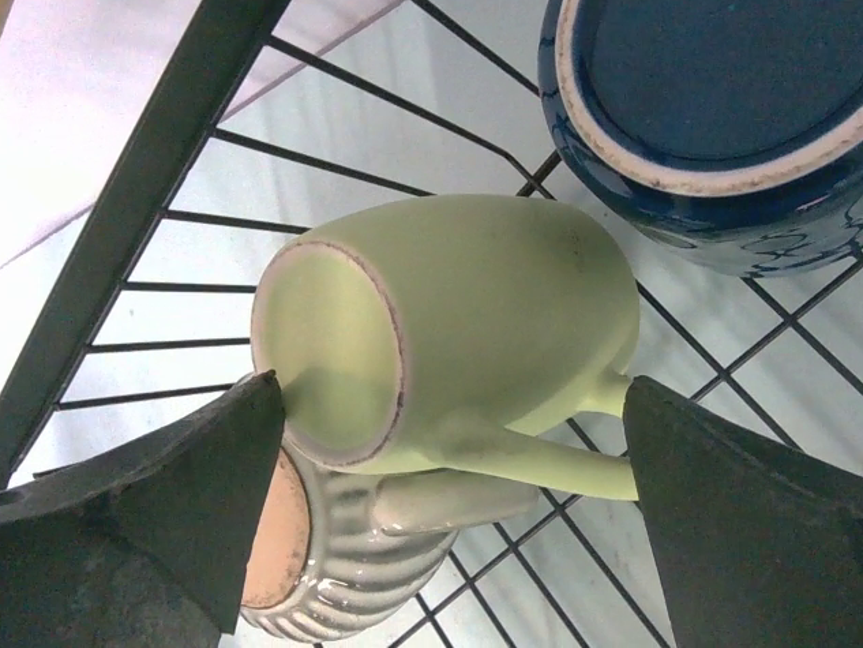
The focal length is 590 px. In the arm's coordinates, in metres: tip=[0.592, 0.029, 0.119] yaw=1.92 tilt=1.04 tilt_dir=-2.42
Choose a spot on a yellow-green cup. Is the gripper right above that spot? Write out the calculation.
Yellow-green cup: pixel (462, 322)
Spot straight below the gripper: (452, 387)
Error right in the image ≈ 0.012 m
Error up in the image ≈ 0.016 m
Image right, in the arm's axes = (cos(yaw), sin(yaw)) = (cos(1.92), sin(1.92)) = (-0.342, 0.940)
Image up, in the arm's axes = (-sin(yaw), cos(yaw)) = (-0.940, -0.342)
Move = error right * image right + error up * image up = 0.012 * (-0.342, 0.940) + 0.016 * (-0.940, -0.342) = (-0.019, 0.006) m
Target = tip + move = (0.592, 0.029) + (-0.019, 0.006) = (0.573, 0.035) m
Distance to move = sqrt((-0.019)^2 + 0.006^2) = 0.01992 m
Lined up (within 0.02 m)? 0.01992 < 0.02, so yes
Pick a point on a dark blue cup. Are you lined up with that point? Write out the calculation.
Dark blue cup: pixel (764, 116)
Spot straight below the gripper: (452, 387)
Error right in the image ≈ 0.072 m
Error up in the image ≈ 0.052 m
Image right, in the arm's axes = (cos(yaw), sin(yaw)) = (cos(1.92), sin(1.92)) = (-0.342, 0.940)
Image up, in the arm's axes = (-sin(yaw), cos(yaw)) = (-0.940, -0.342)
Move = error right * image right + error up * image up = 0.072 * (-0.342, 0.940) + 0.052 * (-0.940, -0.342) = (-0.074, 0.050) m
Target = tip + move = (0.592, 0.029) + (-0.074, 0.050) = (0.518, 0.079) m
Distance to move = sqrt((-0.074)^2 + 0.050^2) = 0.089 m
Lined up (within 0.02 m)? 0.089 >= 0.02, so no
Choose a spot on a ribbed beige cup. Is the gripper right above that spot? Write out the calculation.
Ribbed beige cup: pixel (331, 573)
Spot straight below the gripper: (452, 387)
Error right in the image ≈ -0.047 m
Error up in the image ≈ -0.059 m
Image right, in the arm's axes = (cos(yaw), sin(yaw)) = (cos(1.92), sin(1.92)) = (-0.342, 0.940)
Image up, in the arm's axes = (-sin(yaw), cos(yaw)) = (-0.940, -0.342)
Move = error right * image right + error up * image up = -0.047 * (-0.342, 0.940) + (-0.059) * (-0.940, -0.342) = (0.072, -0.024) m
Target = tip + move = (0.592, 0.029) + (0.072, -0.024) = (0.664, 0.005) m
Distance to move = sqrt(0.072^2 + (-0.024)^2) = 0.076 m
Lined up (within 0.02 m)? 0.076 >= 0.02, so no
